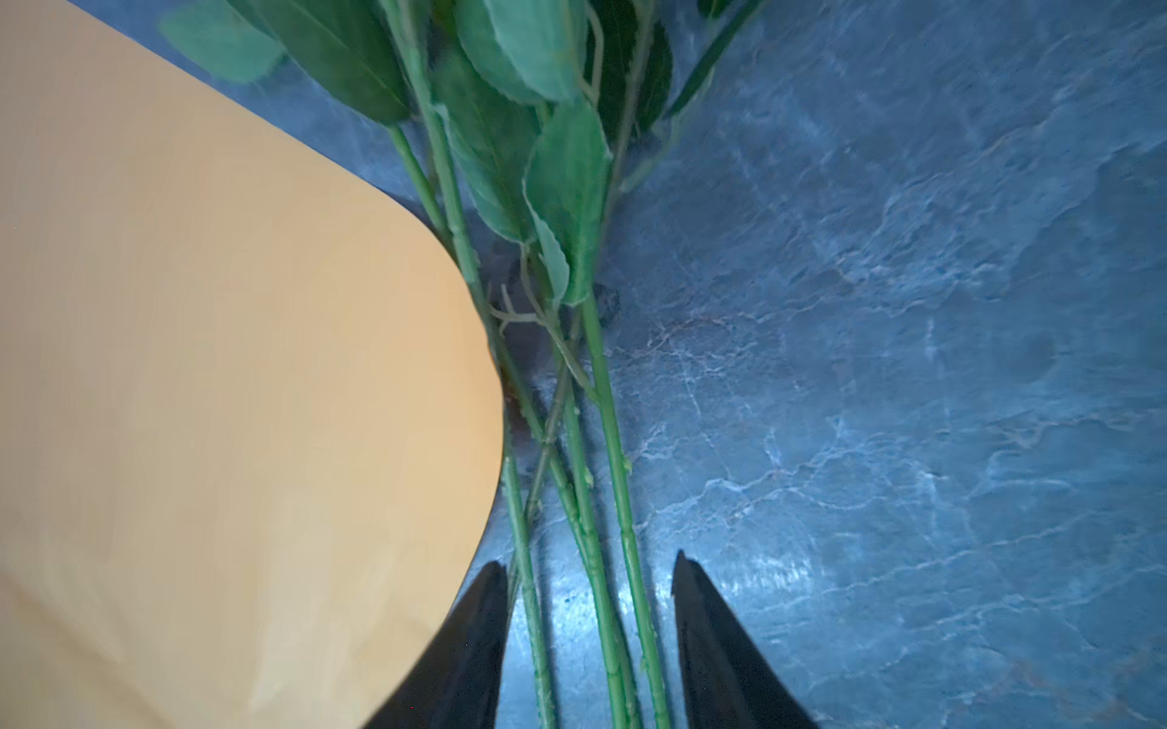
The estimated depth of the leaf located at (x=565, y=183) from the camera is 11.5 centimeters.
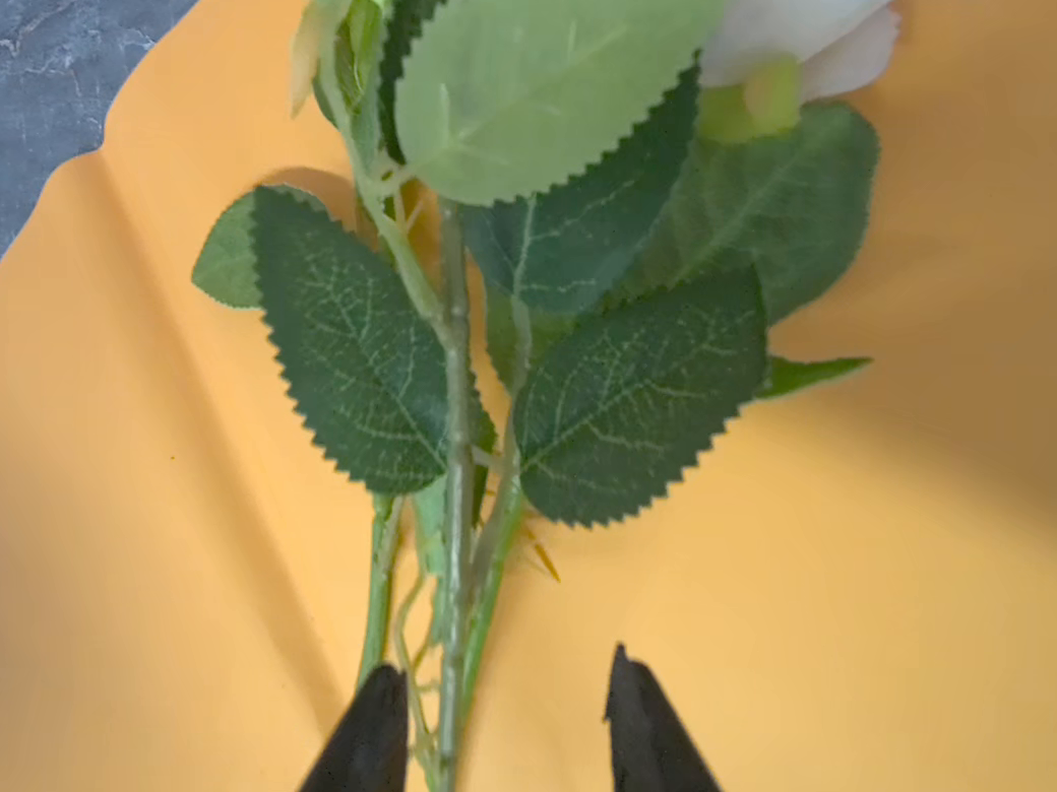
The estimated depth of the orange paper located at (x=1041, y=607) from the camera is 11.9 centimeters.
